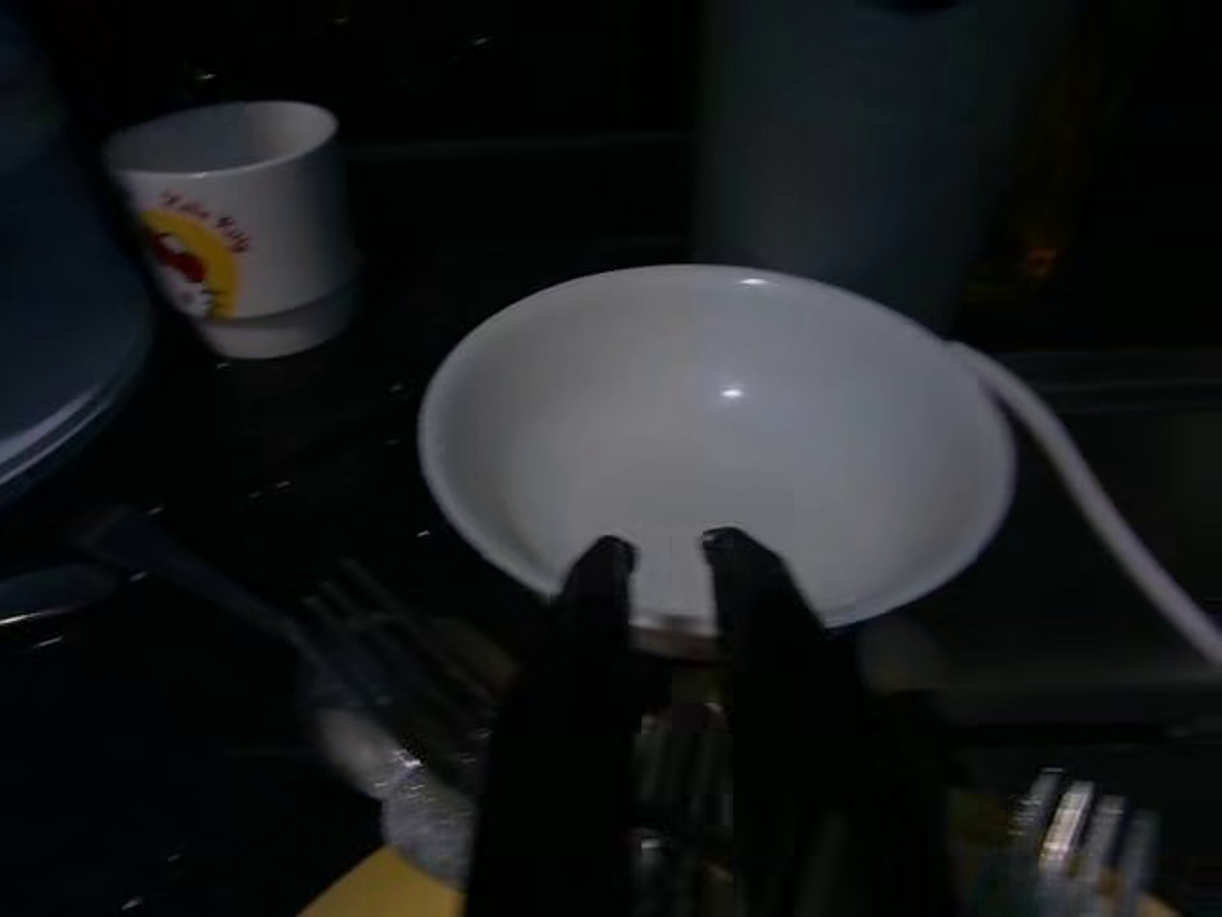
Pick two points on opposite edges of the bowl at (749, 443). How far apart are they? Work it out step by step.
Real size ≈ 15.2 cm
Edge pixels: (438, 500), (990, 400)
Apparent size = √((990 − 438)² + (500 − 400)²) = 561 px
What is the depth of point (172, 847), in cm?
17.8
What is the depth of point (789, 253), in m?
0.29
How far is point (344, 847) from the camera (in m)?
0.17
